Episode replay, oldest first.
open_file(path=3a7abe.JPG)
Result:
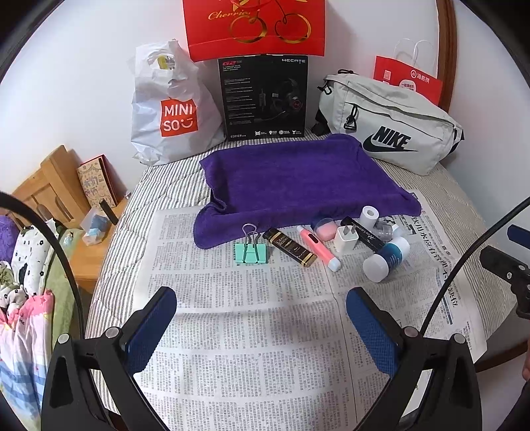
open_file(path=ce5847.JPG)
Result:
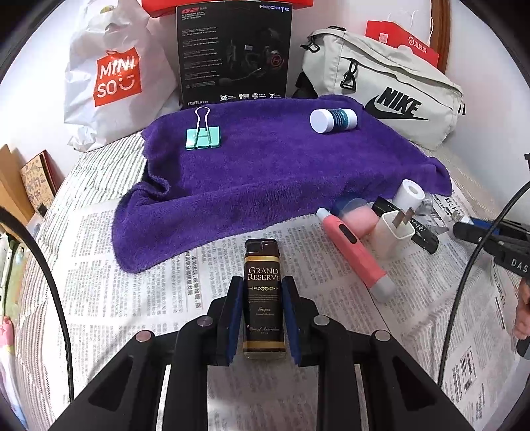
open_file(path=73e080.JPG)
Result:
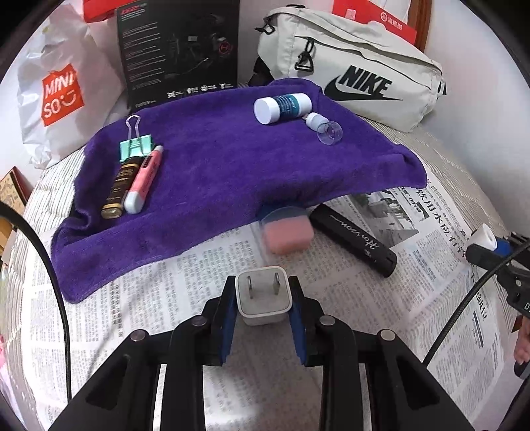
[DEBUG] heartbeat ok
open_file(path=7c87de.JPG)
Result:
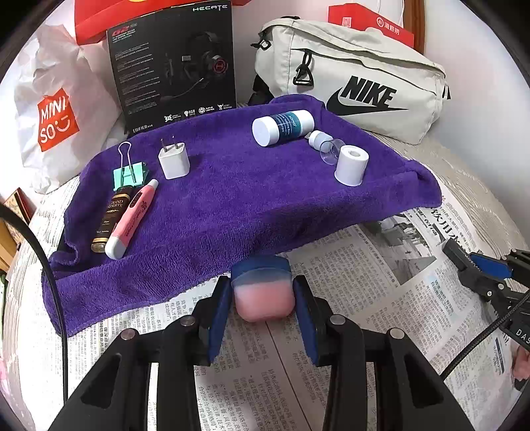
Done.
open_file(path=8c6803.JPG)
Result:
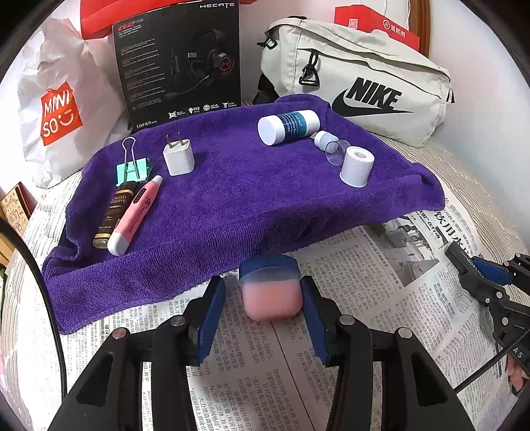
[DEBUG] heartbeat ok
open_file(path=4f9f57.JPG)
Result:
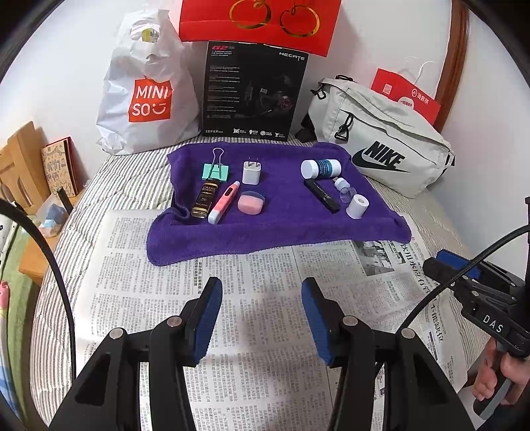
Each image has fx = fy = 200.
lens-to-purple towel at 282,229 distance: 9.2in.
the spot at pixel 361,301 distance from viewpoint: 8.6in.
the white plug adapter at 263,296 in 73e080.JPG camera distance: 3.9in.
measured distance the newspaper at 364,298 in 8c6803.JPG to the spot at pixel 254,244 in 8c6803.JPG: 3.2in.
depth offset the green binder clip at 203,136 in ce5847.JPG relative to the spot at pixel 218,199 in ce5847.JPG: 3.6in.
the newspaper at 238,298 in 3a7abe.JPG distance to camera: 9.4in.
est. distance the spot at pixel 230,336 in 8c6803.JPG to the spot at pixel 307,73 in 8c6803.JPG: 13.3in.
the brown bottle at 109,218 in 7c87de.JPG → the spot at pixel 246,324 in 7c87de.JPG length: 5.9in.
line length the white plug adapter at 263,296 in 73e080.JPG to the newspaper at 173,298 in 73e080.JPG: 2.6in.
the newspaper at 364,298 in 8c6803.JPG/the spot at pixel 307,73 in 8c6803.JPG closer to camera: The newspaper at 364,298 in 8c6803.JPG.
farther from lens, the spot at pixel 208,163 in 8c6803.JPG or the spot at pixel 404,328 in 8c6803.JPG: The spot at pixel 208,163 in 8c6803.JPG.
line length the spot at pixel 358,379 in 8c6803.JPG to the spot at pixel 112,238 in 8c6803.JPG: 6.7in.
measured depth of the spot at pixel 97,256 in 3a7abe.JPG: 19.5in.
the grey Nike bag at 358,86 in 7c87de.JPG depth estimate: 9.1in.
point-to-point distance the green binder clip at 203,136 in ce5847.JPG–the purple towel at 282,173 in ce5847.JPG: 4.4in.
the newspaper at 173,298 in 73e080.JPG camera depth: 4.8in.
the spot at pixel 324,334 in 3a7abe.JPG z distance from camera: 7.9in.
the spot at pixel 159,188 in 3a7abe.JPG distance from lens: 15.8in.
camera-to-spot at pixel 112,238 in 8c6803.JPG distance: 4.9in.
